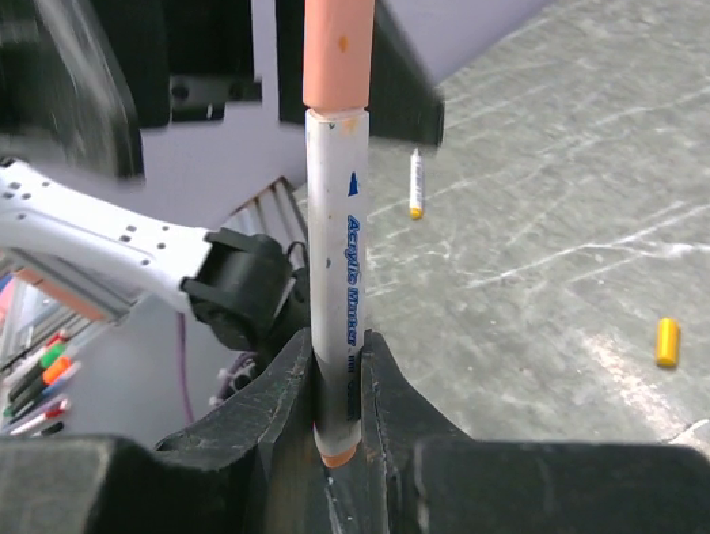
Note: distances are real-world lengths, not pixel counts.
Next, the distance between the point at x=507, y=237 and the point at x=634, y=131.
151 mm
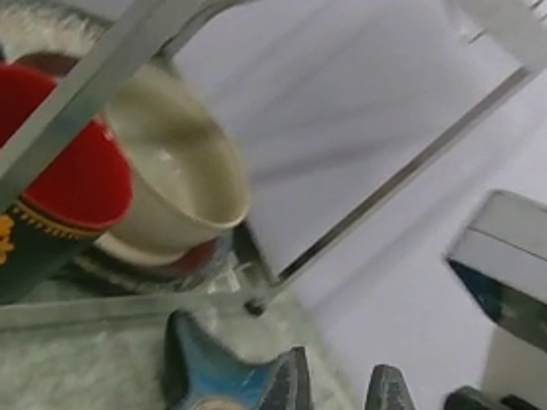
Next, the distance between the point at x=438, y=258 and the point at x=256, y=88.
297 mm
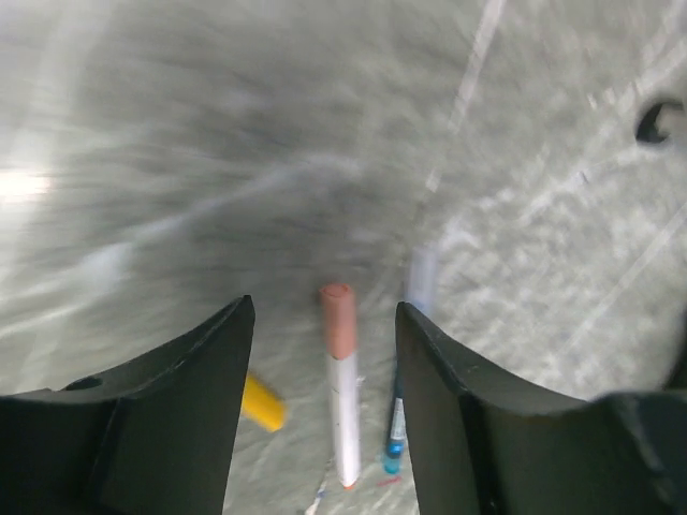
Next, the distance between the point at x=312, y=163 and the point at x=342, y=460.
155 mm
